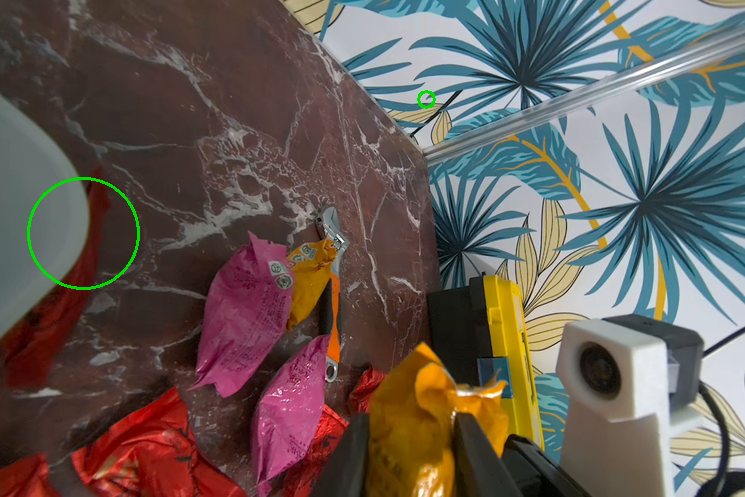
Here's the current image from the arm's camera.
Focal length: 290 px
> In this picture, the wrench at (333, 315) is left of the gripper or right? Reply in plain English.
Left, that's it.
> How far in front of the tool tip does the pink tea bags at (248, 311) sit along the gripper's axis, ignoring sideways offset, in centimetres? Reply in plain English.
Approx. 12.7 cm.
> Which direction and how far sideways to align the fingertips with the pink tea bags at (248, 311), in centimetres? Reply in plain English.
Maybe 12.9 cm to the left.
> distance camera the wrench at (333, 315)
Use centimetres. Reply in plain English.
Roughly 35.1 cm from the viewpoint.
